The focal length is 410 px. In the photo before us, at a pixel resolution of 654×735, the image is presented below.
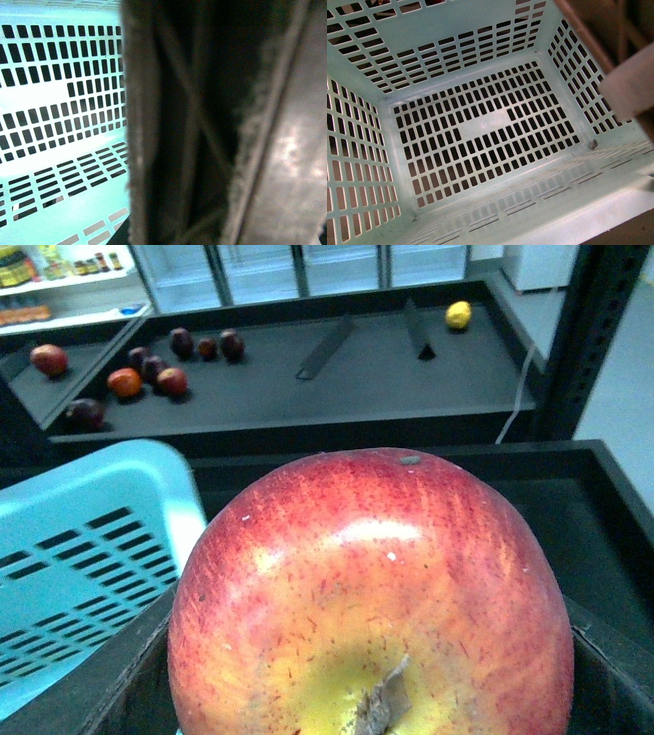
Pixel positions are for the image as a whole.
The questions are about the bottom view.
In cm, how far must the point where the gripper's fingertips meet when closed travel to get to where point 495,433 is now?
78.8

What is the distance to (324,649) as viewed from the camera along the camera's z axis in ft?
0.179

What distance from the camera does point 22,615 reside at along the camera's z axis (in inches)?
10.80

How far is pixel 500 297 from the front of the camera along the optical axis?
47.12 inches

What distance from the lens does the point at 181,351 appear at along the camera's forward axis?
1.289m

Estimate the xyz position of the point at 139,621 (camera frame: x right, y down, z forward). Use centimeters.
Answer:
(-3.5, 2.4, 7.6)

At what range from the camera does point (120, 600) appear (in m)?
0.305

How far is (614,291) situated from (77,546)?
68.7 cm

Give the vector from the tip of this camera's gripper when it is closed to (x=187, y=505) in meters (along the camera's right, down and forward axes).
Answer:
(-0.075, -0.017, 0.094)

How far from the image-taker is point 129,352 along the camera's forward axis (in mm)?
1298

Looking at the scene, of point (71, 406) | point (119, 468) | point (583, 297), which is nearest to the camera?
point (119, 468)

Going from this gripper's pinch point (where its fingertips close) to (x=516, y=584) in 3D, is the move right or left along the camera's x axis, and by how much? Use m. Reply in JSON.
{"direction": "right", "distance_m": 0.019}

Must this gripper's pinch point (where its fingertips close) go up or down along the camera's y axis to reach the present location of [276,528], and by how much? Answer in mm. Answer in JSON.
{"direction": "up", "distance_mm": 18}

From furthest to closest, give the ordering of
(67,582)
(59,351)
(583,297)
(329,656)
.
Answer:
(59,351) > (583,297) > (67,582) > (329,656)

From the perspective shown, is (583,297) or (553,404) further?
(553,404)

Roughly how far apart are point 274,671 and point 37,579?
0.266 metres

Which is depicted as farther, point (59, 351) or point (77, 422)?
point (59, 351)

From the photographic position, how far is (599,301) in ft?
1.824

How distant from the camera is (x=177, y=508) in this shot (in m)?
0.195

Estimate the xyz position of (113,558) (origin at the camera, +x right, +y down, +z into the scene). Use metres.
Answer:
(-0.139, 0.041, 0.263)

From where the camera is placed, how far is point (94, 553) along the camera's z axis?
0.835ft

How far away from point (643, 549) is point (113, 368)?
1346 millimetres

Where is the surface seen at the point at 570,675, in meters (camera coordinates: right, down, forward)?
(0.038, 0.028, 0.063)

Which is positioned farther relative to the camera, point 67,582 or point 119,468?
point 67,582

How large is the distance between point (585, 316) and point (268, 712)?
2.342 ft

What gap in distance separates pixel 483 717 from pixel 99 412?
3.855ft

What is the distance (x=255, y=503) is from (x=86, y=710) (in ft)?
0.125
